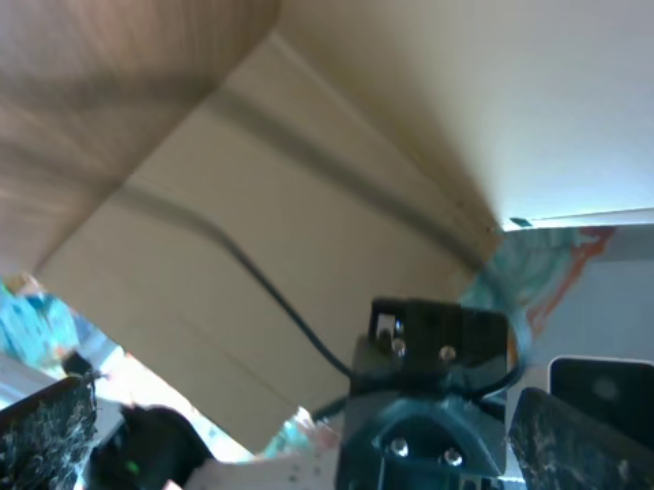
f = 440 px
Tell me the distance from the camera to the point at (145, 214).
967 mm
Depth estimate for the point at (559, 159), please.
742 mm
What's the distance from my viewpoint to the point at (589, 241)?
2710 mm
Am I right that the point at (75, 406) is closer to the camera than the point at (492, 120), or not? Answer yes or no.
Yes
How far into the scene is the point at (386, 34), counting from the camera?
775 mm
